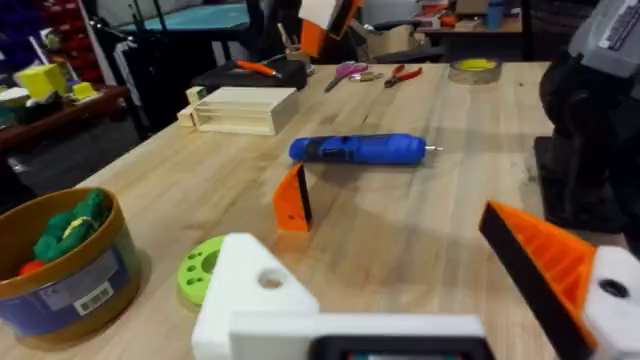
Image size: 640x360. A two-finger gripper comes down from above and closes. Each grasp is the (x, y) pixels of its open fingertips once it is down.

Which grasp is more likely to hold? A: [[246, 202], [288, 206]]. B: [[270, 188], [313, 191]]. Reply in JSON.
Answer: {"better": "B", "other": "finger_hits_object"}

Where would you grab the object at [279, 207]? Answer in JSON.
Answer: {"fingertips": [[266, 190], [317, 191]]}

